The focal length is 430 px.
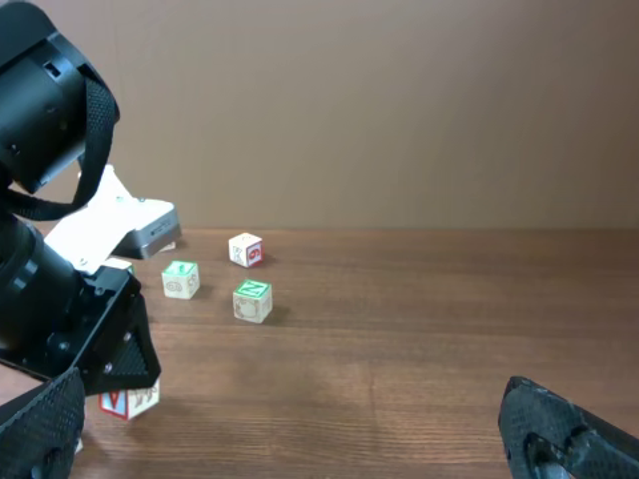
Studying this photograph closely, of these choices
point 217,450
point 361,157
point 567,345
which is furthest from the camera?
point 361,157

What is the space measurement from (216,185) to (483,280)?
37.3cm

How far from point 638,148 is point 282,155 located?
496 mm

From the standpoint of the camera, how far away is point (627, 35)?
563mm

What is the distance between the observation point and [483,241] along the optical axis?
61.7 cm

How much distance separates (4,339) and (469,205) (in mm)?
588

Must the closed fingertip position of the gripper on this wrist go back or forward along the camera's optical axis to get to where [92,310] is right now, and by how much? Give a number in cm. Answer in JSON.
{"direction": "forward", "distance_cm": 12.6}

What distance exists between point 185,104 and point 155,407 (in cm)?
39.1

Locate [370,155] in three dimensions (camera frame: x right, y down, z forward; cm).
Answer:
(7.0, -11.7, 60.4)

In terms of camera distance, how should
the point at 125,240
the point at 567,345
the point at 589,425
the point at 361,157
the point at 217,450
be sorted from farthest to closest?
the point at 361,157
the point at 567,345
the point at 217,450
the point at 125,240
the point at 589,425

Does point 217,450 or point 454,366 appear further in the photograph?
point 454,366

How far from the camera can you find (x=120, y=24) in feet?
1.687

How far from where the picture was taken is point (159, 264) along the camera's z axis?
528 millimetres

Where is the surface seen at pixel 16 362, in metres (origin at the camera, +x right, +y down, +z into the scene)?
(-0.156, 0.063, 0.211)

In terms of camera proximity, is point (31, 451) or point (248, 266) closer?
point (31, 451)

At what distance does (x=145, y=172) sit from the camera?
23.38 inches

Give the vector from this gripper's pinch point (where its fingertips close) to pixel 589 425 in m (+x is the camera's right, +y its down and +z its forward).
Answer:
(0.050, -0.004, -0.022)

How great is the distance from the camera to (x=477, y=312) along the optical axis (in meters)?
0.458

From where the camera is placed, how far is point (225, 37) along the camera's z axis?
53.0 centimetres

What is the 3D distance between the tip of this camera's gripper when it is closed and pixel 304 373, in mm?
281

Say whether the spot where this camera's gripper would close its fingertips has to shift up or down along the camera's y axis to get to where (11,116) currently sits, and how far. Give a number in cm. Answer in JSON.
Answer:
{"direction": "up", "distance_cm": 8.5}

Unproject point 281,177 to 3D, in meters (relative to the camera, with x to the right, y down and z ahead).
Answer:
(-0.054, -0.088, 0.610)

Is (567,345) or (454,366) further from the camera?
(567,345)

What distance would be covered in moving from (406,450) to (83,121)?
0.284 m

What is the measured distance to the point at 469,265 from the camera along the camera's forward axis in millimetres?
549

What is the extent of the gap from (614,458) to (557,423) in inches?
0.50

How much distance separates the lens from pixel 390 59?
21.82 inches
